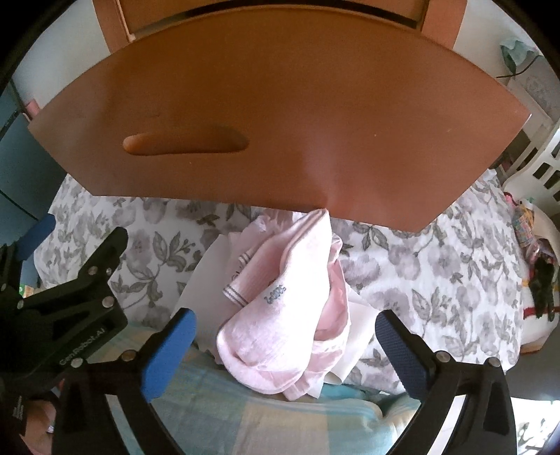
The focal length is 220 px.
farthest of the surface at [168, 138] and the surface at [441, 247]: the surface at [441, 247]
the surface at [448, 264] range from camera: 11 inches
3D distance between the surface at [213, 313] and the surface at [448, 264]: 14 inches
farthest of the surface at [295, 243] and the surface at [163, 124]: the surface at [295, 243]
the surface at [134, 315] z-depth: 10 inches
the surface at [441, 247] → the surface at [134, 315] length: 19 inches
